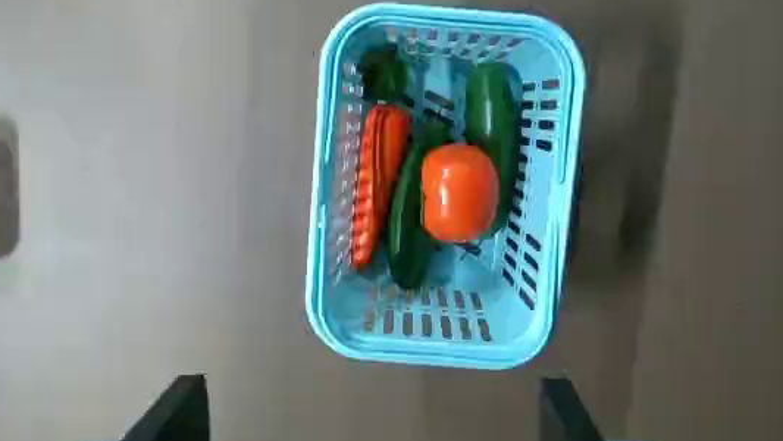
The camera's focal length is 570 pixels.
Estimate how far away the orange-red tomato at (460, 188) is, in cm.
49.4
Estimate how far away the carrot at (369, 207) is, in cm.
57.3
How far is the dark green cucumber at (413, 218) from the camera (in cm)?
55.7
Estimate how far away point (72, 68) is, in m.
0.568
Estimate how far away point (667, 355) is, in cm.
61.3
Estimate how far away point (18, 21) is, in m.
0.562
